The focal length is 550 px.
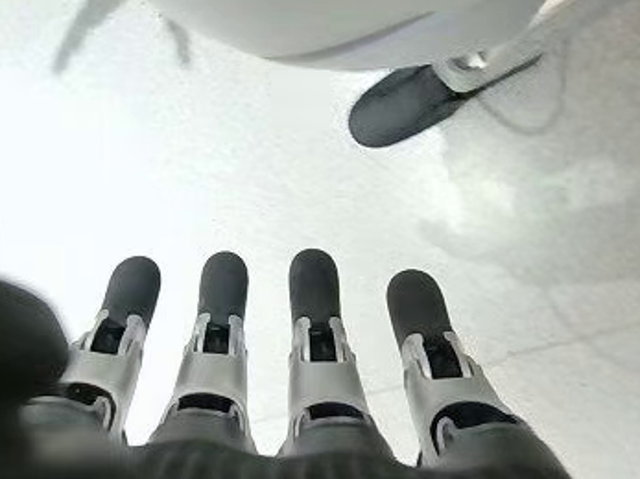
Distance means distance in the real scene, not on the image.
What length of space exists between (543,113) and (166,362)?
51.4 centimetres

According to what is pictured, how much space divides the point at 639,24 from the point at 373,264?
1.011 feet

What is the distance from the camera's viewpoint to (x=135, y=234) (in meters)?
0.683

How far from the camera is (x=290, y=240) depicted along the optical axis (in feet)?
2.093

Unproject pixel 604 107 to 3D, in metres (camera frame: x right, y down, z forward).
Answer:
(0.248, -0.115, 0.553)

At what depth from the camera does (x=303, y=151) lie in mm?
614

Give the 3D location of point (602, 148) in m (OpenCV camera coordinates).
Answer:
(0.250, -0.081, 0.559)

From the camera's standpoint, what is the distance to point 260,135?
620mm

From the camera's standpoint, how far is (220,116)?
0.623 m

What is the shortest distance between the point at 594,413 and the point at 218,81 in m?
0.521

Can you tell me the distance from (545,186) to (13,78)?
2.035 feet

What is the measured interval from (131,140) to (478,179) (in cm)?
39.0

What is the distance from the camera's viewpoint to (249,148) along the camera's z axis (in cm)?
62.5

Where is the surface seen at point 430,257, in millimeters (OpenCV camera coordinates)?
(113, 19, 604)

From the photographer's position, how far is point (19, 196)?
706 millimetres

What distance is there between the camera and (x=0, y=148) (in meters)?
0.690

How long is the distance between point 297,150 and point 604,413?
410 millimetres

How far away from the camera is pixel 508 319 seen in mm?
600
